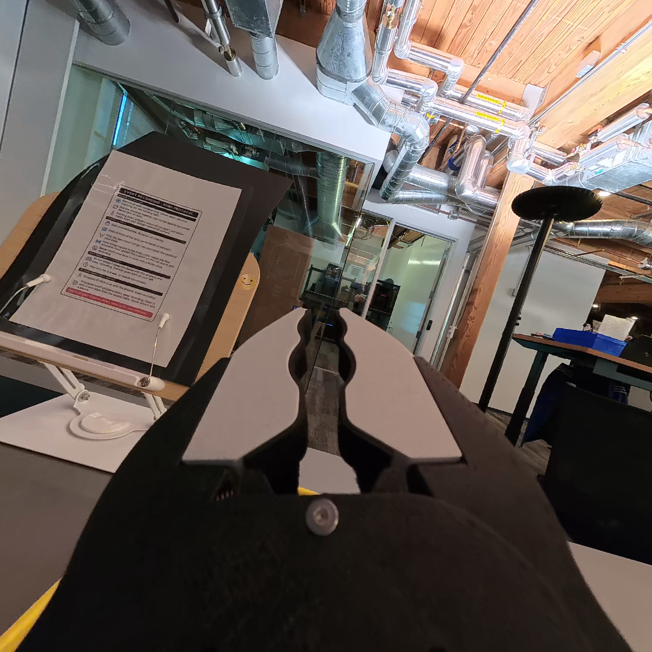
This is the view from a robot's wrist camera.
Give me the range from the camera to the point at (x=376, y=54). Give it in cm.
198.4
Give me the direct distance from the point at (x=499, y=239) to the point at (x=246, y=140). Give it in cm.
322.2
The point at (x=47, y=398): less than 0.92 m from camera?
Yes.
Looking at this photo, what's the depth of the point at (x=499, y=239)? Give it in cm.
265.7
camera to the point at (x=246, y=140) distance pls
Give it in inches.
137.6
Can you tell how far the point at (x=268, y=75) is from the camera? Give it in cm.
245.0
